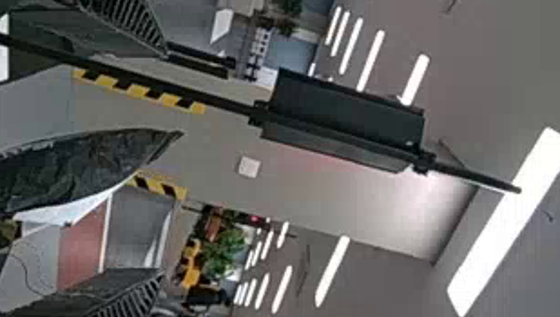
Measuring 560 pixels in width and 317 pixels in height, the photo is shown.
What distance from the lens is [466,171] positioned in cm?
171.9

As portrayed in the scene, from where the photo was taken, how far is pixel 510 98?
2.511 m

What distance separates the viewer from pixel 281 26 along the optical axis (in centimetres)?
1162.0

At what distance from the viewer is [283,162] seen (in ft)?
8.235

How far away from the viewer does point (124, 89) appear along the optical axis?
2.363 metres

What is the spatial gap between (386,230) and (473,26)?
6.456 ft

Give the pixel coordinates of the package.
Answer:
(75, 171)

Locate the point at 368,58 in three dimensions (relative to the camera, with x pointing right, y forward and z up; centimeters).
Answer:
(150.8, 657.0, 168.9)

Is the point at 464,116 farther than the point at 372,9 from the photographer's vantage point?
No

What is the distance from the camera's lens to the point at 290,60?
12005 mm

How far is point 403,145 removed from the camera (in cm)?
173.0

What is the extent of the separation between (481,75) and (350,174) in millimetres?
1398

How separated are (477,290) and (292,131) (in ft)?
5.074

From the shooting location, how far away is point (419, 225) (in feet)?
8.693

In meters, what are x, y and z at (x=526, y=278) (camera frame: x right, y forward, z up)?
(1.269, 1.922, -0.617)

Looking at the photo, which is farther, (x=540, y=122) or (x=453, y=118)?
(x=453, y=118)

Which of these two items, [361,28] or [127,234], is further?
[361,28]

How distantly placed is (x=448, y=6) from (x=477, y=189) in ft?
7.265
